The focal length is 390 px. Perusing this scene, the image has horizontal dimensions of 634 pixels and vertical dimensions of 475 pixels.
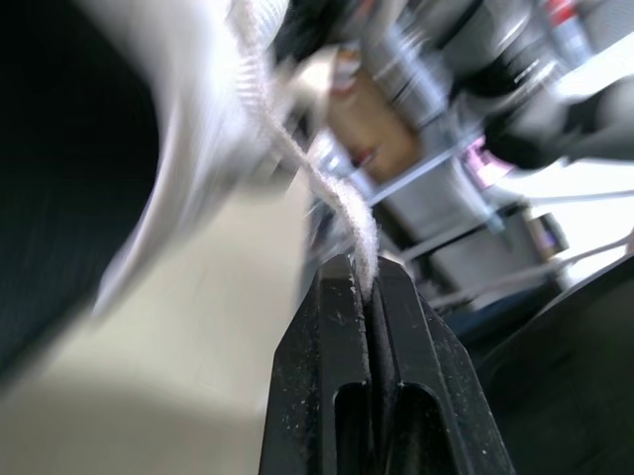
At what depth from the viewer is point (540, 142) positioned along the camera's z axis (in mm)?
284

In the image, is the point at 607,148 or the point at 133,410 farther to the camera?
the point at 607,148

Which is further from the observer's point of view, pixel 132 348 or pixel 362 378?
pixel 132 348

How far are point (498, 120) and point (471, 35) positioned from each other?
0.212 feet

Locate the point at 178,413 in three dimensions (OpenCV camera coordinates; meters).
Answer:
(-0.040, 0.050, 0.109)

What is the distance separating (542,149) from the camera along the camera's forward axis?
11.30 inches

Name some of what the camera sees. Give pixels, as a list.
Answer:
- white strap [341,203]

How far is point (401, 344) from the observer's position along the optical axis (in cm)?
6.1

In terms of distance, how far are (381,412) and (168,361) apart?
0.251 feet

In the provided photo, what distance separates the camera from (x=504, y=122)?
0.282 metres

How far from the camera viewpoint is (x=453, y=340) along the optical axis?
0.219ft

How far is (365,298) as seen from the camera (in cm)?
7.4

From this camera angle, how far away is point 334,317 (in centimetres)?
6.6

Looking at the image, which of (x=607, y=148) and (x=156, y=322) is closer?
(x=156, y=322)

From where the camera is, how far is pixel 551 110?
10.87 inches

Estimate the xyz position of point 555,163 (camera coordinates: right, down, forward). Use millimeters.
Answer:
(180, -56, 297)

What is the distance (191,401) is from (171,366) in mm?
12
